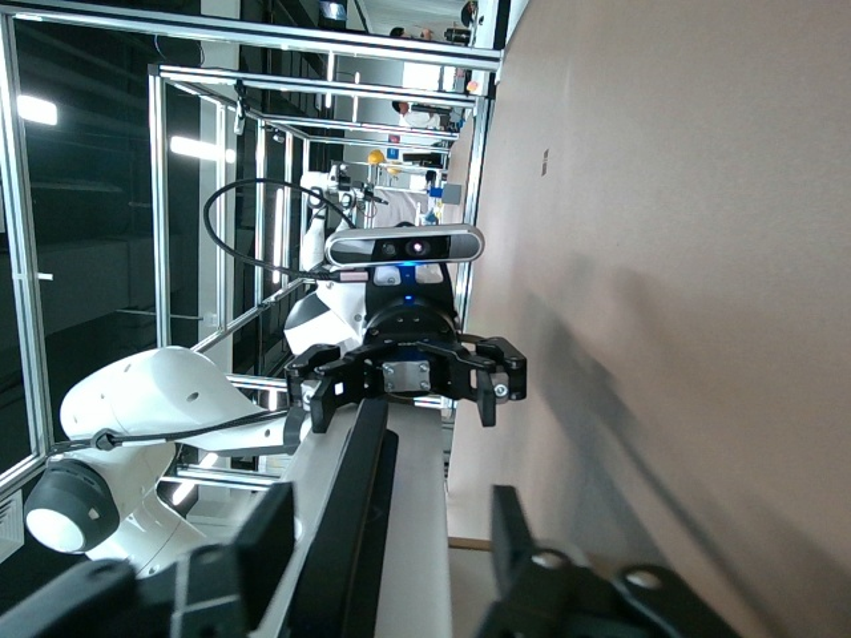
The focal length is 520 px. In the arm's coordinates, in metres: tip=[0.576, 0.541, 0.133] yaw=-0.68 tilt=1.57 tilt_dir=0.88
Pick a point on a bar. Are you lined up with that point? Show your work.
Bar: pixel (353, 519)
Spot straight below the gripper: (805, 543)
Offset right in the picture ≈ -0.010 m
Offset up in the picture ≈ 0.010 m
Picture right, in the arm's axes = (cos(yaw), sin(yaw)) = (cos(-0.68), sin(-0.68)) = (0.778, -0.629)
Picture up, in the arm's axes = (-sin(yaw), cos(yaw)) = (0.629, 0.778)
Move = offset right × picture right + offset up × picture up = -0.010 × (0.778, -0.629) + 0.010 × (0.629, 0.778) = (-0.001, 0.014) m
Target = tip + move = (0.576, 0.541) + (-0.001, 0.014) = (0.575, 0.555) m
Distance to move = √((-0.001)² + 0.014²) = 0.014 m
Lined up (within 0.02 m)? 0.014 < 0.02, so yes
